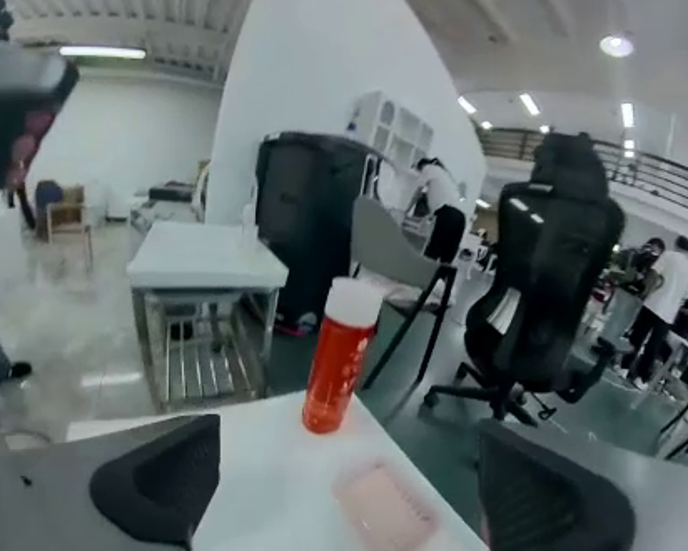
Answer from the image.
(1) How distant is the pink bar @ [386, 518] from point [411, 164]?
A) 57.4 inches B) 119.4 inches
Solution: B
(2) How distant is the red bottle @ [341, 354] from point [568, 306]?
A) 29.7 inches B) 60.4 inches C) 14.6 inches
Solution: A
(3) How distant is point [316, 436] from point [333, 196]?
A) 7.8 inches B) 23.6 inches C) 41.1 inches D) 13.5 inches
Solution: C
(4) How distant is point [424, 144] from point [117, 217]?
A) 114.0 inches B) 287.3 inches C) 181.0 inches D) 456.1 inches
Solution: C
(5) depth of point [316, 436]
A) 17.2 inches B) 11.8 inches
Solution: B
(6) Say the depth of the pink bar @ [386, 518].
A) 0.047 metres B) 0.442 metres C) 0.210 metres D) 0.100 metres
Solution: C
